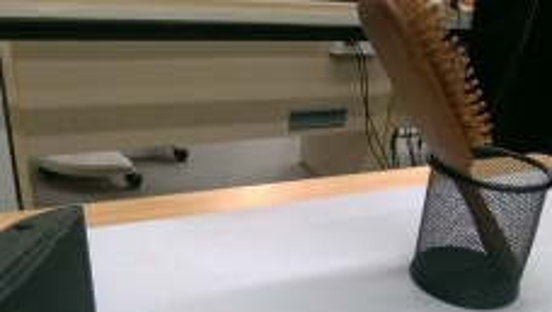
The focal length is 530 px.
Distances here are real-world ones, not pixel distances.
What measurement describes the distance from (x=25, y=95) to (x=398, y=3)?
1274mm

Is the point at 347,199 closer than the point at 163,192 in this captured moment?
Yes

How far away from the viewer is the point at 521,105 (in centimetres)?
153.8

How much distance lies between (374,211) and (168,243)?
0.679 ft

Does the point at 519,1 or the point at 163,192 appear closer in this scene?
the point at 519,1

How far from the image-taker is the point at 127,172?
6.606 ft

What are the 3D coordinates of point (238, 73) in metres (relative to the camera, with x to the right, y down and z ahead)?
(-0.109, -0.239, 1.565)

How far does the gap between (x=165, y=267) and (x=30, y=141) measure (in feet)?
3.834

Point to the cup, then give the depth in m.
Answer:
(478, 230), 0.354 m

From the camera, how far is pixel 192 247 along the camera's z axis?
43.2 cm

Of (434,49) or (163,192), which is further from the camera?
(163,192)

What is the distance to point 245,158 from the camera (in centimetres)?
238.6

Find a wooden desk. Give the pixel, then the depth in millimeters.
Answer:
(168,73), 1486 millimeters

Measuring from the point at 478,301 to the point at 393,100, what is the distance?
1.477 metres

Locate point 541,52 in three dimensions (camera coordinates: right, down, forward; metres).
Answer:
(0.755, -0.295, 1.504)

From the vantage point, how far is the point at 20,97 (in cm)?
136.4

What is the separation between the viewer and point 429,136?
34.4cm

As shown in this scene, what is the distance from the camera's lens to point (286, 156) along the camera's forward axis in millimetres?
2438

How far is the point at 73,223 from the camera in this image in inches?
3.43
